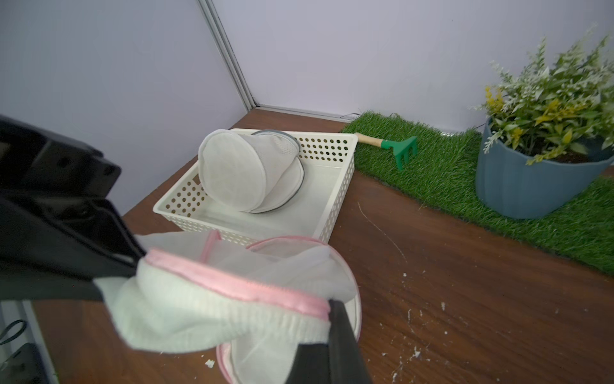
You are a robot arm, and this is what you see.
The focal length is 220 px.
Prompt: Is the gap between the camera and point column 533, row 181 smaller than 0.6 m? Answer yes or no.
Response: yes

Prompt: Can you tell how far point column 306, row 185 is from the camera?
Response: The depth is 0.488 m.

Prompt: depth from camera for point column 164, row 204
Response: The camera is 0.426 m from point column 164, row 204.

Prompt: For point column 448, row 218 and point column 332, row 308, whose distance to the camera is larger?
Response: The more distant is point column 448, row 218.

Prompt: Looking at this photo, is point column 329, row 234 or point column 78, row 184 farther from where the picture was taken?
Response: Point column 329, row 234 is further.

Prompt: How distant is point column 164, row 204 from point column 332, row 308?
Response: Around 0.460 m.

